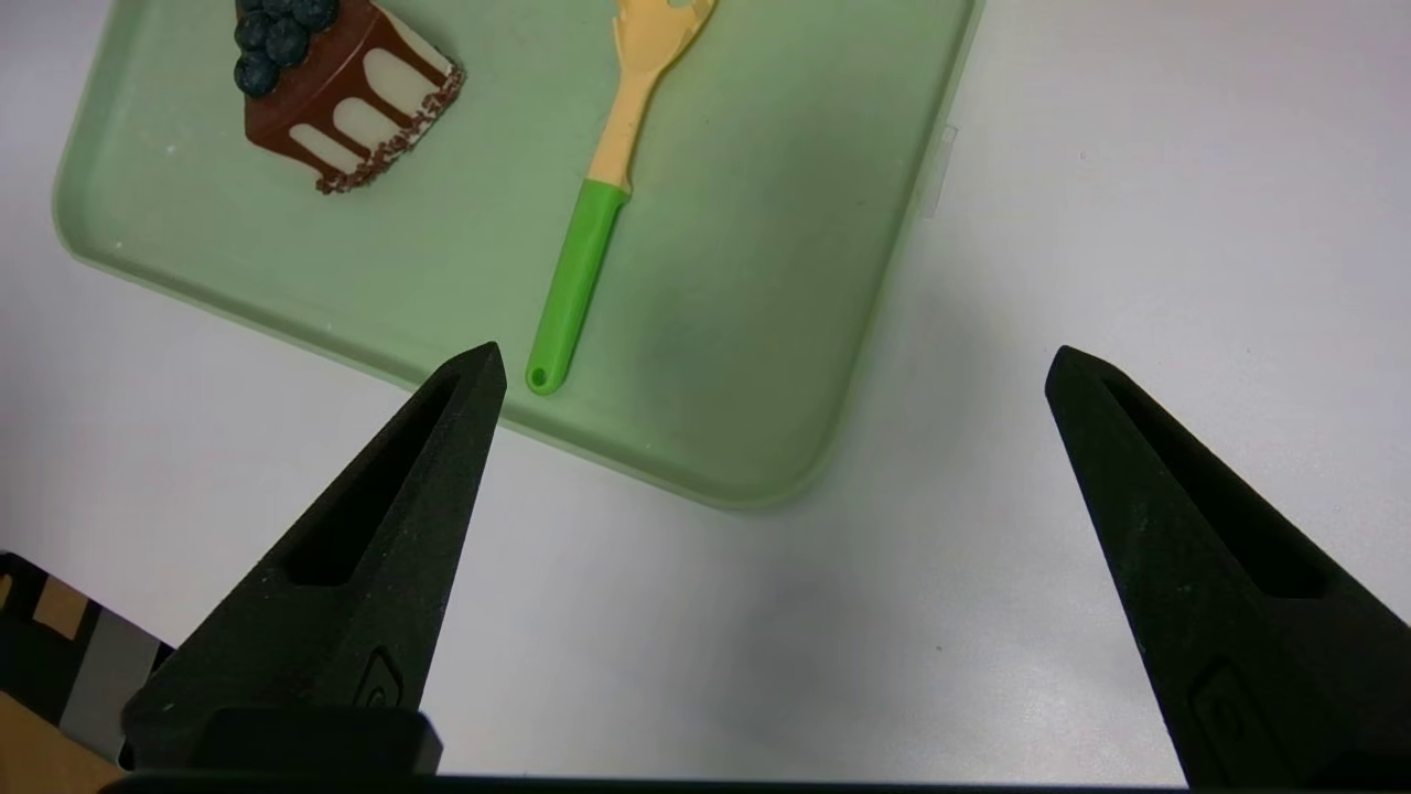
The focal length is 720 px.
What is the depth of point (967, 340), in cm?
22.3
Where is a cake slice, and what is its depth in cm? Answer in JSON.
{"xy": [345, 81], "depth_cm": 25.1}
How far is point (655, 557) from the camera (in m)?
0.24
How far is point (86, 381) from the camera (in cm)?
33.1
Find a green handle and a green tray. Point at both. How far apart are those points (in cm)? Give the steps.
Green handle: pixel (600, 196), depth ≈ 24.8 cm
Green tray: pixel (389, 274), depth ≈ 28.6 cm
Difference across the image ≈ 9.3 cm
Depth difference = 28.6 - 24.8 = 3.8 cm
Straight-line distance = √(difference across the image² + depth difference²) = √(9.3² + 3.8²) = 10.0 cm
